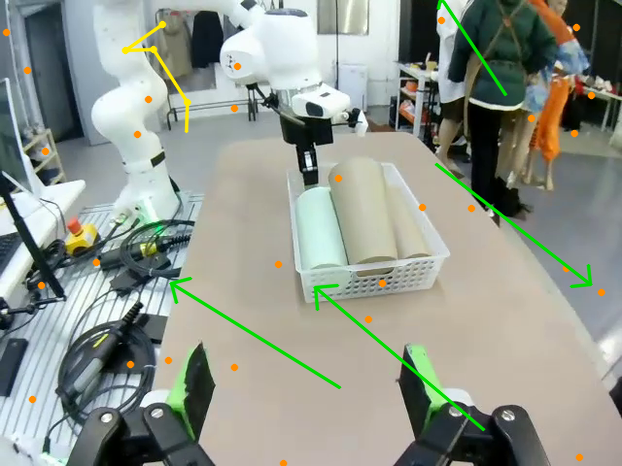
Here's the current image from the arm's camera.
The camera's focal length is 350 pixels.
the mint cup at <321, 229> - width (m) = 0.060
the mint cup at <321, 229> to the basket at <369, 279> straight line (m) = 0.097
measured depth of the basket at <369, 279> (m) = 0.474
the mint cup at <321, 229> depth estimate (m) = 0.496
